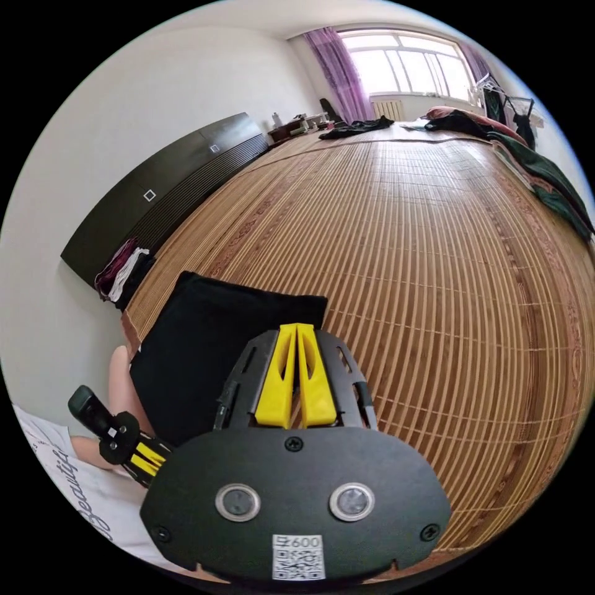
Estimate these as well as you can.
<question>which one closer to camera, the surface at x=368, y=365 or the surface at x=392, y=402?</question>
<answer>surface at x=392, y=402</answer>
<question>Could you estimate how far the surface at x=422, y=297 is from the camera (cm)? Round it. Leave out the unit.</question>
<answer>20</answer>
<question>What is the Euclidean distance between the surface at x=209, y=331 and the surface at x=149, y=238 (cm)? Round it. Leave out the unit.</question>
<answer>149</answer>
